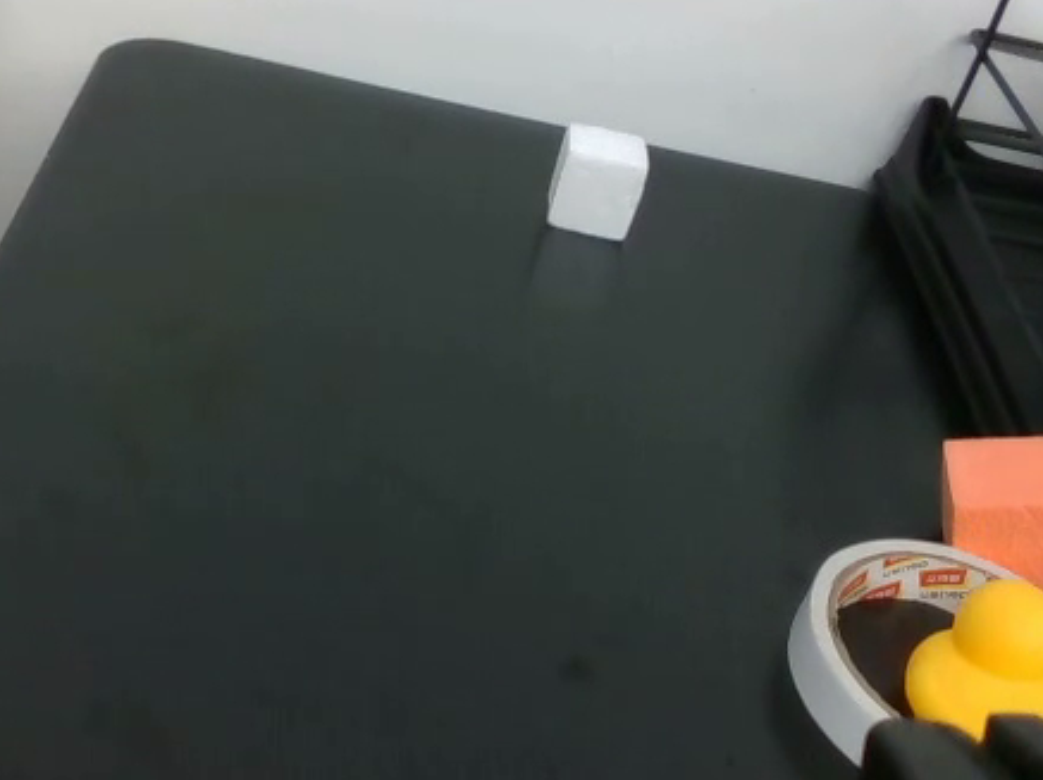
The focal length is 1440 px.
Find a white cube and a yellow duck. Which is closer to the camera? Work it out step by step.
White cube: at (600, 168), depth ≈ 58.9 cm
Yellow duck: at (977, 669), depth ≈ 42.1 cm
Depths: 42.1 < 58.9
Answer: yellow duck
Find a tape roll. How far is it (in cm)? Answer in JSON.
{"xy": [877, 571], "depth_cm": 46.0}
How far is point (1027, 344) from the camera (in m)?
0.554
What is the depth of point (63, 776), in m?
0.352
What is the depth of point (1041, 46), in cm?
68.0
